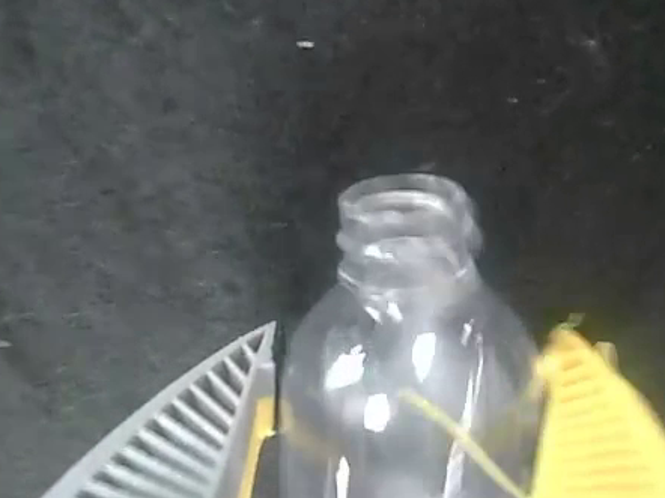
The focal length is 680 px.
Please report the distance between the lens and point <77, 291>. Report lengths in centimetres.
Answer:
13.6 centimetres
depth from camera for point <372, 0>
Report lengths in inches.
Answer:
4.3 inches
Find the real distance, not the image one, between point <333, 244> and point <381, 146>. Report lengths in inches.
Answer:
0.8 inches
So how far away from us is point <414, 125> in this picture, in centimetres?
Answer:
11.5 centimetres
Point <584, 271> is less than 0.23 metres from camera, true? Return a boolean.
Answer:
true
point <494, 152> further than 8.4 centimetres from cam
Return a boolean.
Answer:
true
